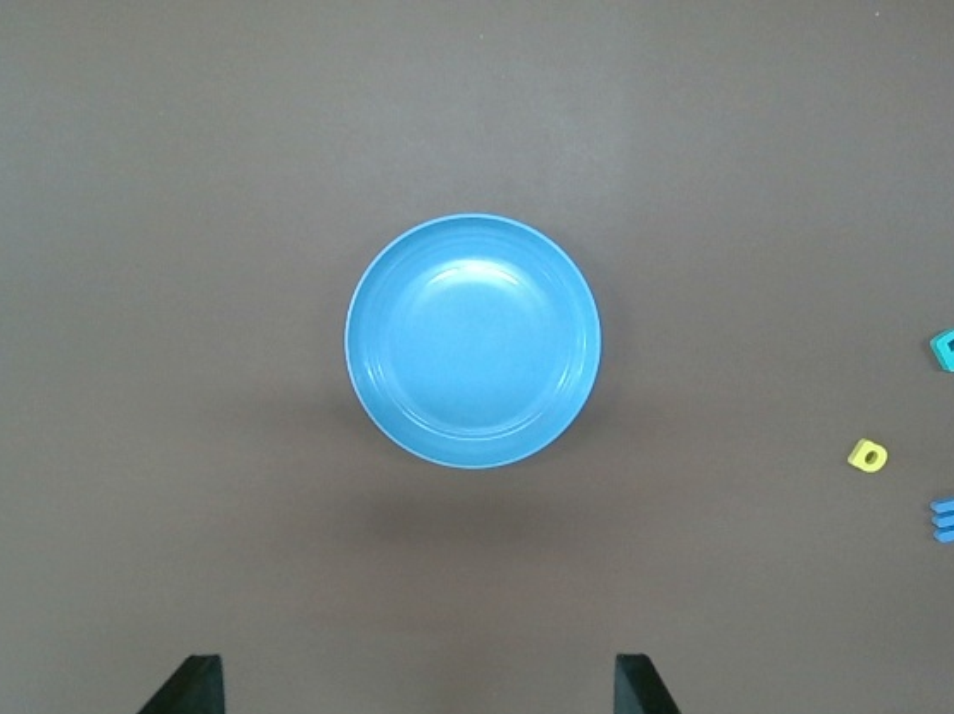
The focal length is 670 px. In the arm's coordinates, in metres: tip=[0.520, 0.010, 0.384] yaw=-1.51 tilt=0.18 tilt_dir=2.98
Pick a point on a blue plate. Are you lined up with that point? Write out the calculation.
Blue plate: at (475, 338)
Going straight down, the gripper lands at: (468, 370)
Gap right in the image ≈ 0.006 m
Gap up in the image ≈ 0.026 m
Image right, in the arm's axes = (cos(yaw), sin(yaw)) = (cos(-1.51), sin(-1.51)) = (0.061, -0.998)
Image up, in the arm's axes = (-sin(yaw), cos(yaw)) = (0.998, 0.061)
Move = gap right · image right + gap up · image up = 0.006 · (0.061, -0.998) + 0.026 · (0.998, 0.061) = (0.026, -0.004) m
Target = tip + move = (0.520, 0.010) + (0.026, -0.004) = (0.546, 0.006) m
Distance to move = √(0.026² + (-0.004)²) = 0.026 m
Lined up (within 0.02 m)? 0.026 ≥ 0.02, so no
